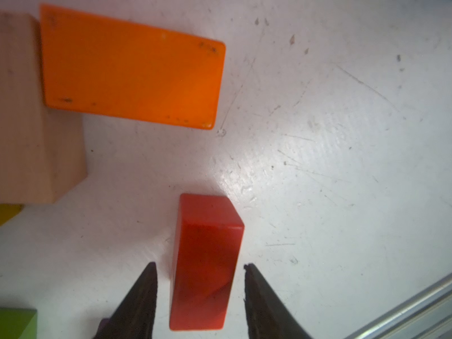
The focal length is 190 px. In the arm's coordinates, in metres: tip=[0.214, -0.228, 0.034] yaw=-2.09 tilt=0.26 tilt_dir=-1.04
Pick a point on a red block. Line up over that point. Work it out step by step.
Red block: at (205, 231)
Spot straight below the gripper: (199, 273)
Error right in the picture ≈ 0.002 m
Error up in the picture ≈ 0.027 m
Picture right, in the arm's axes = (cos(yaw), sin(yaw)) = (cos(-2.09), sin(-2.09)) = (-0.496, -0.868)
Picture up, in the arm's axes = (-sin(yaw), cos(yaw)) = (0.868, -0.496)
Move = error right * picture right + error up * picture up = 0.002 * (-0.496, -0.868) + 0.027 * (0.868, -0.496) = (0.022, -0.015) m
Goal = tip + move = (0.214, -0.228) + (0.022, -0.015) = (0.236, -0.243) m
Distance to move = sqrt(0.022^2 + (-0.015)^2) = 0.027 m
Lined up already (within 0.02 m)? 0.027 >= 0.02, so no
